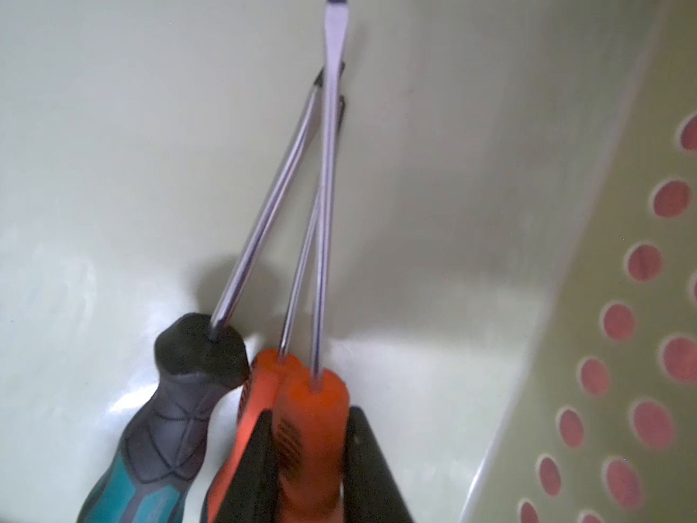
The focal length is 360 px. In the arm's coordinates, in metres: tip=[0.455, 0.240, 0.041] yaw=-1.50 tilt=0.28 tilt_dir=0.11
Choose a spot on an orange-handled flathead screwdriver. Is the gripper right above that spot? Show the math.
Orange-handled flathead screwdriver: pixel (310, 443)
Where the gripper would land: (318, 432)
Gap right in the picture ≈ -0.001 m
Gap up in the picture ≈ 0.011 m (as if seen from straight overhead; perspective puts the point's pixel below the landing spot)
Picture right, in the arm's axes = (cos(yaw), sin(yaw)) = (cos(-1.50), sin(-1.50)) = (0.071, -0.997)
Picture up, in the arm's axes = (-sin(yaw), cos(yaw)) = (0.997, 0.071)
Move = gap right × picture right + gap up × picture up = -0.001 × (0.071, -0.997) + 0.011 × (0.997, 0.071) = (0.011, 0.002) m
Goal = tip + move = (0.455, 0.240) + (0.011, 0.002) = (0.466, 0.242) m
Distance to move = √(0.011² + 0.002²) = 0.011 m
Lined up (within 0.02 m)? 0.011 < 0.02, so yes
